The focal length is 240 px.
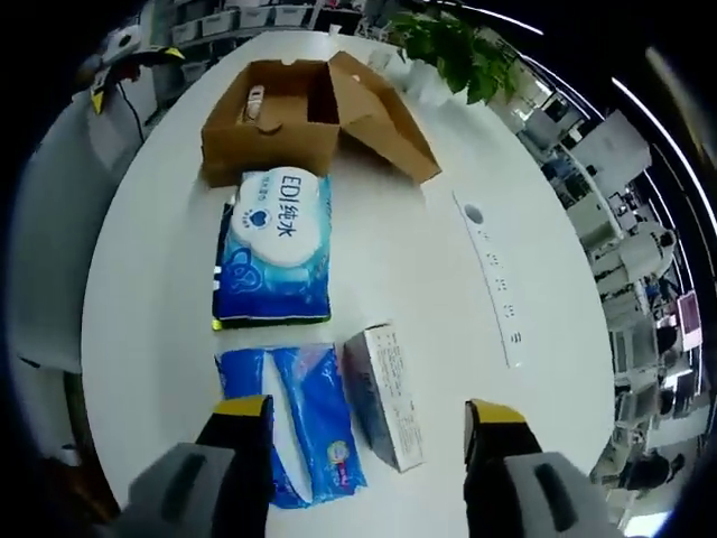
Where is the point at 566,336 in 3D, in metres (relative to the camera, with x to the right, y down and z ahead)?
(0.402, 0.095, 0.353)

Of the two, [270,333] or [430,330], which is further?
[430,330]

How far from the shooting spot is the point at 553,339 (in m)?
0.334

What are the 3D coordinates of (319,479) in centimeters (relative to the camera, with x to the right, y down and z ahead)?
(-3.5, 13.1, 12.3)

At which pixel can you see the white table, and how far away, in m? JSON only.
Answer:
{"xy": [426, 259], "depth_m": 0.290}

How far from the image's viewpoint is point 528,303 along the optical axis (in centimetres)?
33.4

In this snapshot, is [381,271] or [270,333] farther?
[381,271]

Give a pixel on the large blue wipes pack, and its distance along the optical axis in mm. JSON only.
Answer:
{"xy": [275, 247], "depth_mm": 161}

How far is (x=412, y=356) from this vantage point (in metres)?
0.240

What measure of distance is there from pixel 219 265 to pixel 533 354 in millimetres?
446

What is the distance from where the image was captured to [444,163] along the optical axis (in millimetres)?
392

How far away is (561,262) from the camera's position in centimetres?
44.1

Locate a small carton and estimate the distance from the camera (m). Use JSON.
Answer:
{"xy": [383, 395], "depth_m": 0.157}

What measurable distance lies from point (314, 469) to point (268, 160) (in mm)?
297

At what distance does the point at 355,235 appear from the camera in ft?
0.881

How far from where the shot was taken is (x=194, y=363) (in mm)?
168

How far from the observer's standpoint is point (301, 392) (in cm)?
14.6

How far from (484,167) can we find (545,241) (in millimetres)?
225

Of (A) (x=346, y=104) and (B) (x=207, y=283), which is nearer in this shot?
(B) (x=207, y=283)

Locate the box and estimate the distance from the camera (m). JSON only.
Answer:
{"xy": [255, 104], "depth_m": 0.271}

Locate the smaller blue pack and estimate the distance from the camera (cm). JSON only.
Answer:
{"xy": [308, 420], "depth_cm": 13.8}

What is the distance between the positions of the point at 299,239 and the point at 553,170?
411.4 cm
